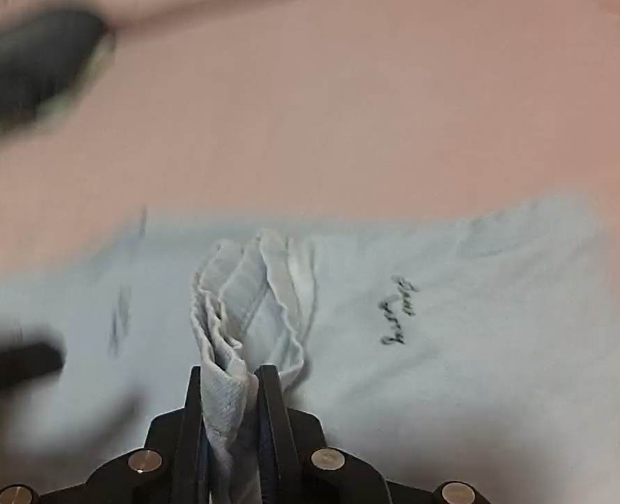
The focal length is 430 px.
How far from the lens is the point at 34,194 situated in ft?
1.062

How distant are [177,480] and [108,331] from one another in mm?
157

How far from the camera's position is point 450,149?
0.248 metres

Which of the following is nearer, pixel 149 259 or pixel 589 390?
pixel 589 390

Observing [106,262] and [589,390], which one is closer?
[589,390]

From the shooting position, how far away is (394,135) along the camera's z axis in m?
0.266

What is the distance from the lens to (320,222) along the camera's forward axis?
22.6 cm

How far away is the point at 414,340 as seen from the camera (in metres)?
0.172

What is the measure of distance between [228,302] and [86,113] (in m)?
0.363

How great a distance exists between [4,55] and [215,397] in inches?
20.29

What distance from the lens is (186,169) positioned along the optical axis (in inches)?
11.36

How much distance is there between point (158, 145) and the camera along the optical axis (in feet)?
1.045

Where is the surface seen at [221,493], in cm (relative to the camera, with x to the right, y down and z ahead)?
(-2.2, 6.6, 10.2)

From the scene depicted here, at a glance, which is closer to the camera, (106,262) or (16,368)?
(16,368)

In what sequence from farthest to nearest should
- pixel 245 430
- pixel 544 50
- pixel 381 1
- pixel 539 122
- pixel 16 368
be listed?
1. pixel 381 1
2. pixel 544 50
3. pixel 539 122
4. pixel 16 368
5. pixel 245 430

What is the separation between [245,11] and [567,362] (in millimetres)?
507

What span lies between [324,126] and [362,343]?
167mm

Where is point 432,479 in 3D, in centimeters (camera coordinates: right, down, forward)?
(4.8, 8.2, 13.8)

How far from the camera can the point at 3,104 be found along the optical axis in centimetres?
39.3

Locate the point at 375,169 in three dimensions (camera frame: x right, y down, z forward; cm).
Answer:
(4.0, -4.9, 25.0)

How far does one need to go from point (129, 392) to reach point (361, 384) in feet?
0.355

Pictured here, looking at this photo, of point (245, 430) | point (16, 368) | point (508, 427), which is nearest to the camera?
point (245, 430)

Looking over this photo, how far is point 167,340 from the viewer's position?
0.197m
